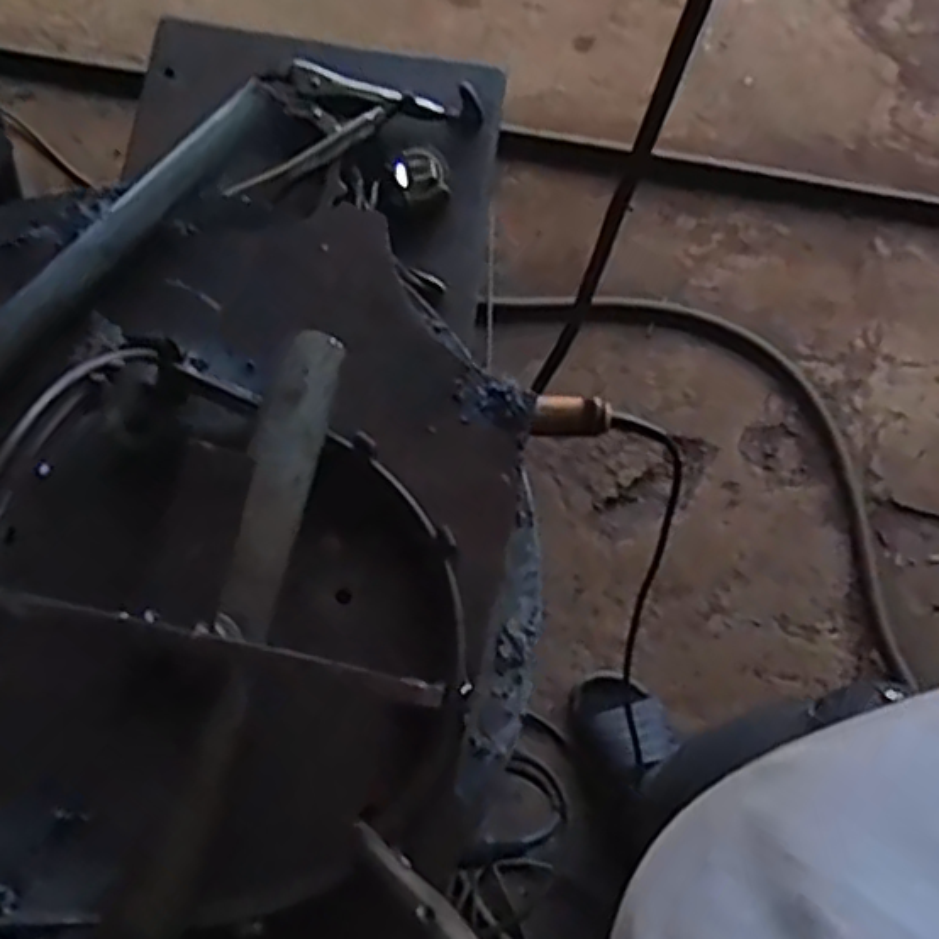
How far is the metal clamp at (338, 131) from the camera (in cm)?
86.3
